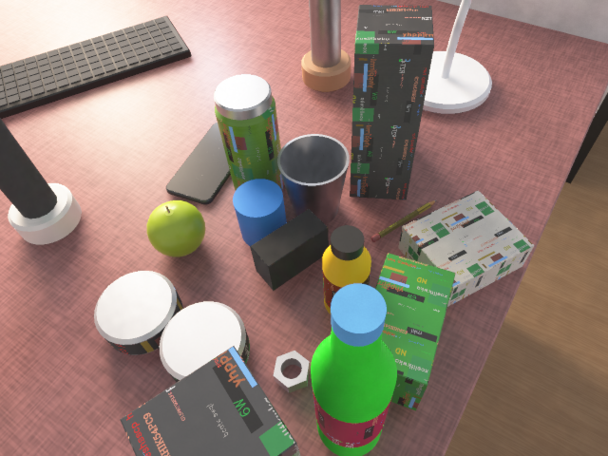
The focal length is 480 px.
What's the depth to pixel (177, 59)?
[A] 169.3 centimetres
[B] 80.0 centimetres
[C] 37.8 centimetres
[B] 80.0 centimetres
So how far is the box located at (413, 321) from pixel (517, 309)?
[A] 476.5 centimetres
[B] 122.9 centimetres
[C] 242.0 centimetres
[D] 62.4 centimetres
[B] 122.9 centimetres
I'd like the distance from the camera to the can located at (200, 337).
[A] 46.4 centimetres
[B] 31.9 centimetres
[A] 46.4 centimetres
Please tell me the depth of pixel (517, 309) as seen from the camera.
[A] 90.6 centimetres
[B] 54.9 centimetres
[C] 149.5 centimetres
[C] 149.5 centimetres
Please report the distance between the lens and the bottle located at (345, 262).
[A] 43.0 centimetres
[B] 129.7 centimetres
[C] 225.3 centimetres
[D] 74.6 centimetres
[A] 43.0 centimetres
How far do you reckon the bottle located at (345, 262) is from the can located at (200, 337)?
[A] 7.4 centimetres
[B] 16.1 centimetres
[B] 16.1 centimetres
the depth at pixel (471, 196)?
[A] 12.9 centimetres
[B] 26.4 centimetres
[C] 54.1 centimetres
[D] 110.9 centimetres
[C] 54.1 centimetres
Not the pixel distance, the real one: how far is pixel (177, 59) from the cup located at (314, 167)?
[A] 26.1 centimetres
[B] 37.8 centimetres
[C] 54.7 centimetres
[B] 37.8 centimetres
